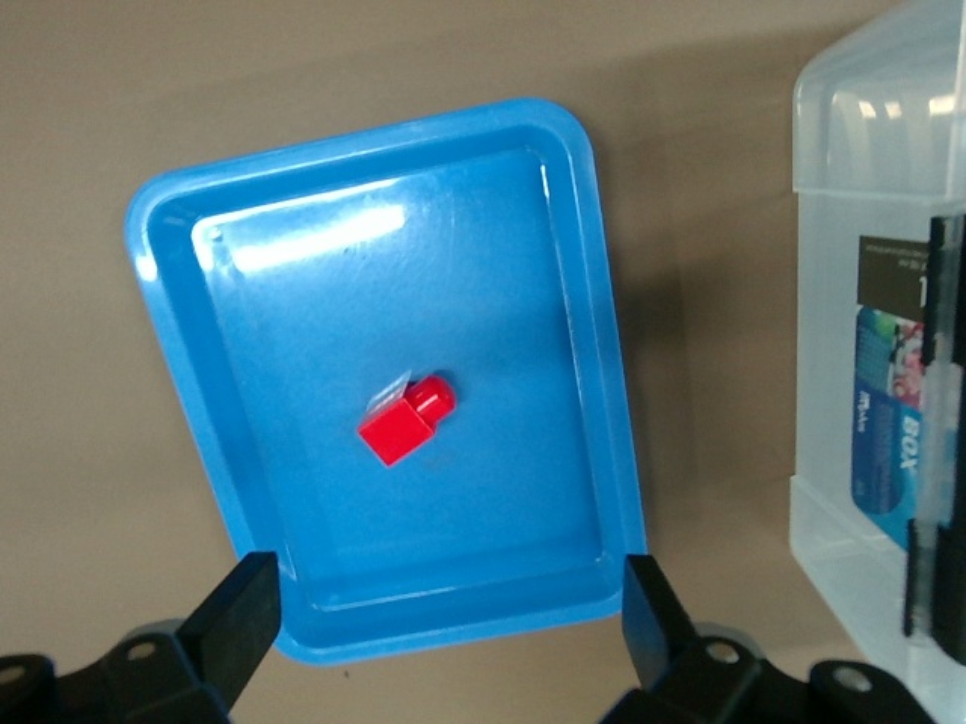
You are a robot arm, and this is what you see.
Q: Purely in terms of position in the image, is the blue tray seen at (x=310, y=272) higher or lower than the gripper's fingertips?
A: Higher
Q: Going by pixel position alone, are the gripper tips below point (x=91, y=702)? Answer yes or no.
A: No
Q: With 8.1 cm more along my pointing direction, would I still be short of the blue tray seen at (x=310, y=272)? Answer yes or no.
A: Yes
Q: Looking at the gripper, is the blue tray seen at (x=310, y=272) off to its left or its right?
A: left
